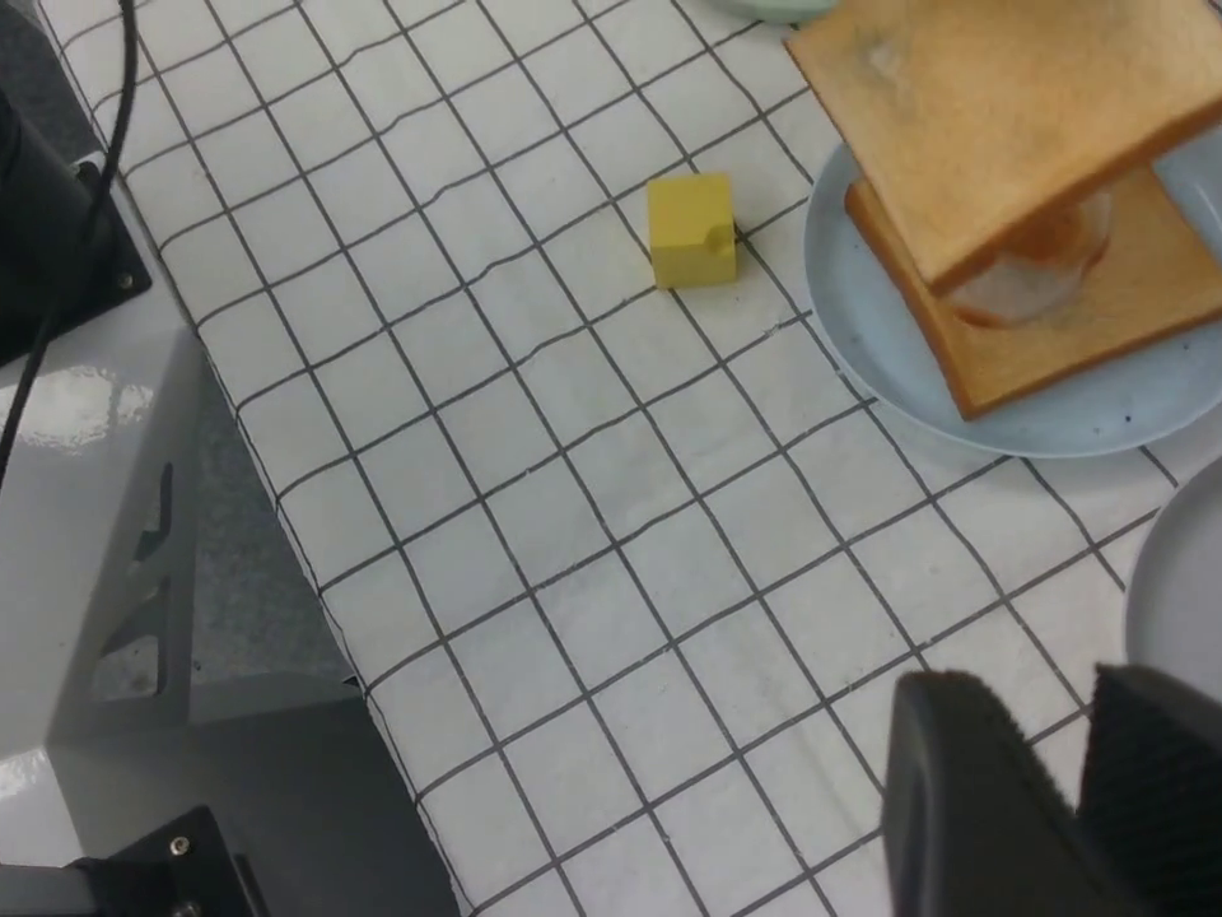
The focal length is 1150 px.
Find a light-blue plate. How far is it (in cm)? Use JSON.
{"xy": [1125, 403], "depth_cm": 46.4}
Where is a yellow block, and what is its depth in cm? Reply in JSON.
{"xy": [690, 201], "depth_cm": 48.7}
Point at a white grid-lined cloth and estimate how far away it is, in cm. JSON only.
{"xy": [644, 545], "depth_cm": 47.3}
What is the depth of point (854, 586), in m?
0.456
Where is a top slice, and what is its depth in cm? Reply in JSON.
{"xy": [1001, 99], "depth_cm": 39.9}
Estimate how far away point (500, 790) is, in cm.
44.8
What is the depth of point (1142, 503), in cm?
45.1
